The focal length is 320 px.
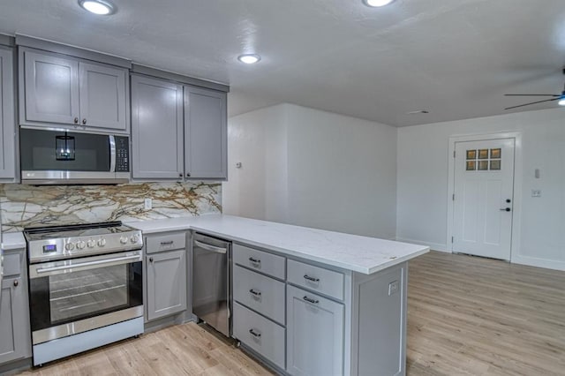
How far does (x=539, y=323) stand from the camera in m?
3.00

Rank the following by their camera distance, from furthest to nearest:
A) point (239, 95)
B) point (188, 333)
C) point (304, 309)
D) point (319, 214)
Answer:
1. point (319, 214)
2. point (239, 95)
3. point (188, 333)
4. point (304, 309)

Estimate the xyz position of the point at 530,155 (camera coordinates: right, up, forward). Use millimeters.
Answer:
(3766, 490, 4922)

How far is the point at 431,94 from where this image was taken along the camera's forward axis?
152 inches

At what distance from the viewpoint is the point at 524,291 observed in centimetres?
381

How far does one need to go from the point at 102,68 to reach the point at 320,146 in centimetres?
295

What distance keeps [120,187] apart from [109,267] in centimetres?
91

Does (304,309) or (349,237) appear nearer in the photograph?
(304,309)

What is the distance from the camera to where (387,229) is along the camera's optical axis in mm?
6246

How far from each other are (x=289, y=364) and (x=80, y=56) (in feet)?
8.88

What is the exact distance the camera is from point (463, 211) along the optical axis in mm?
5574

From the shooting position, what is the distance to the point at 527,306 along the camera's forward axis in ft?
11.1

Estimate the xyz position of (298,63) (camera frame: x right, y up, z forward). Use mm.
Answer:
(143, 1087, 2836)

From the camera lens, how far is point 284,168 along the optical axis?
4.31 m

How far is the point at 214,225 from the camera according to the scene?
9.48 ft

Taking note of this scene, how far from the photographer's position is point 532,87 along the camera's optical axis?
11.6 ft

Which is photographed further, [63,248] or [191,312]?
[191,312]

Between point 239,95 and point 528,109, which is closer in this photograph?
point 239,95

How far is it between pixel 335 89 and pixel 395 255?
2.35m

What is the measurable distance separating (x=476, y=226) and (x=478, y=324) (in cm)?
295

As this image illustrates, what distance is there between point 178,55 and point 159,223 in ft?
4.87

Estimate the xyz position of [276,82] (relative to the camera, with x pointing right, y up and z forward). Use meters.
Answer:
(-0.06, 1.10, 3.38)

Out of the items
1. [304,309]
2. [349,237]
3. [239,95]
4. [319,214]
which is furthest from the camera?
[319,214]
